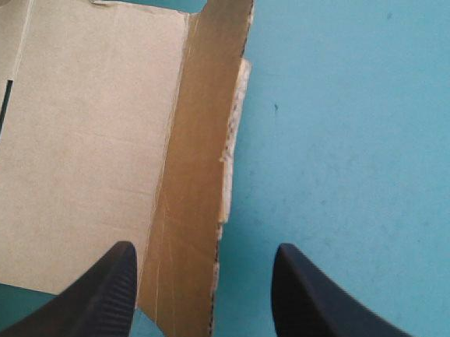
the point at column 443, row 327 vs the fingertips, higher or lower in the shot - lower
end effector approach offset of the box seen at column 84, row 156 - 12.2 cm
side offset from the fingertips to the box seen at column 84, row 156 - 7.3 cm left
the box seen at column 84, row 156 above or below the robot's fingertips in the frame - above
